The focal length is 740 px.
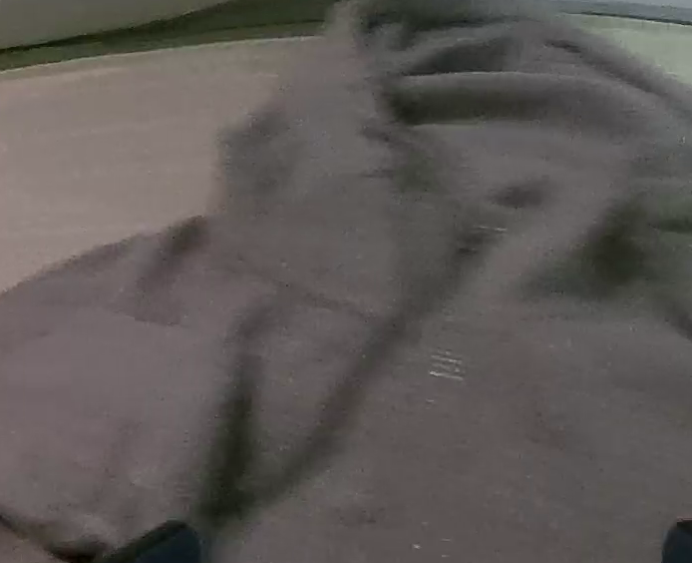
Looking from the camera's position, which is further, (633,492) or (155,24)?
(155,24)

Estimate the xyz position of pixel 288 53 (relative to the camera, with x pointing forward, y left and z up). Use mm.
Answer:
(448, 38, 142)

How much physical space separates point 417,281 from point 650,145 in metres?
0.11

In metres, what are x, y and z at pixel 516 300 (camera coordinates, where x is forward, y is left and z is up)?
(0.230, -0.053, -0.006)

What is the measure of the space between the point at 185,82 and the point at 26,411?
0.25m

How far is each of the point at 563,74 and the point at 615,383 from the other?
0.19 meters

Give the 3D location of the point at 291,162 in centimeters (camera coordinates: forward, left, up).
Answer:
(29.5, 2.2, 4.8)

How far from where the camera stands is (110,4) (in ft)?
1.55

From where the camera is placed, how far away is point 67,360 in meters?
0.28

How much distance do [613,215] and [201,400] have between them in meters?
0.15

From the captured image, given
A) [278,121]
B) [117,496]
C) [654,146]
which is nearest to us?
[117,496]

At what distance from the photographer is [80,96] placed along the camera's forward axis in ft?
1.51

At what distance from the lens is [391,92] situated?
34.2 cm

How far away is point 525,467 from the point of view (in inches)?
7.78

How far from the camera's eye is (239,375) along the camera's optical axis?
242mm

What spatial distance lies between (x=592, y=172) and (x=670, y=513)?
0.468ft

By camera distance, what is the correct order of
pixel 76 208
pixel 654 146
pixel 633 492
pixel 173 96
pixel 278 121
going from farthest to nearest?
pixel 173 96, pixel 76 208, pixel 278 121, pixel 654 146, pixel 633 492

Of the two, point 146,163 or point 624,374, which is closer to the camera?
point 624,374

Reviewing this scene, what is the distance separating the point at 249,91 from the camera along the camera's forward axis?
1.383 ft

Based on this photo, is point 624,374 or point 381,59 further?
point 381,59

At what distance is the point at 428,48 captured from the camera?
1.228ft

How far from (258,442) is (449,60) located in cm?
23.6

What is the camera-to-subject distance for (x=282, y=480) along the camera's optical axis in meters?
0.21
